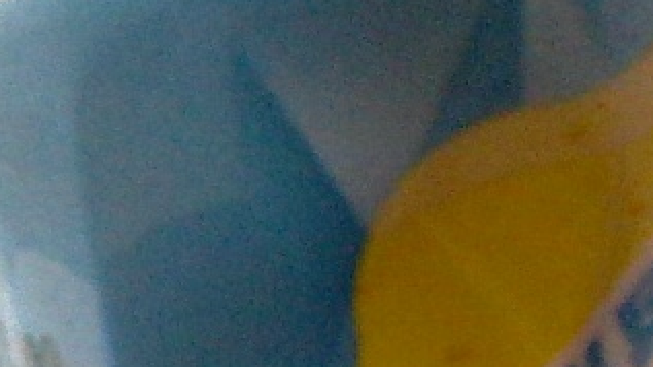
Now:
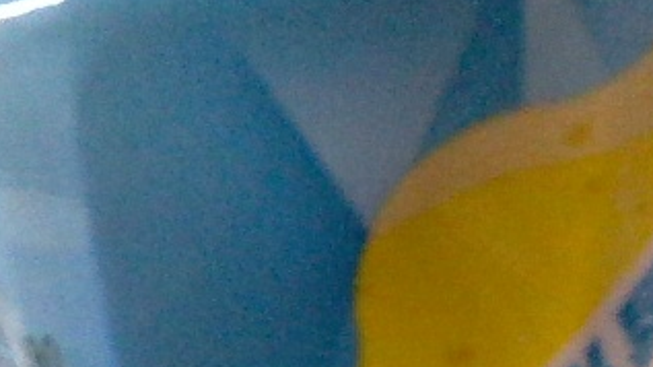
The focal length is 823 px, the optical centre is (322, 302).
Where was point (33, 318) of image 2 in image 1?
moved
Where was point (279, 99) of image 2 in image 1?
moved
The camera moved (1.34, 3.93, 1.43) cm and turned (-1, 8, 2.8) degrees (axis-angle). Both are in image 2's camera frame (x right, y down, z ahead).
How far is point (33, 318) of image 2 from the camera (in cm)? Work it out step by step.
In image 1: it moved, so can't triangulate
Estimated depth ≈ 5.3 cm
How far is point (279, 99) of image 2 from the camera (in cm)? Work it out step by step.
In image 1: it moved, so can't triangulate
Estimated depth ≈ 4.9 cm
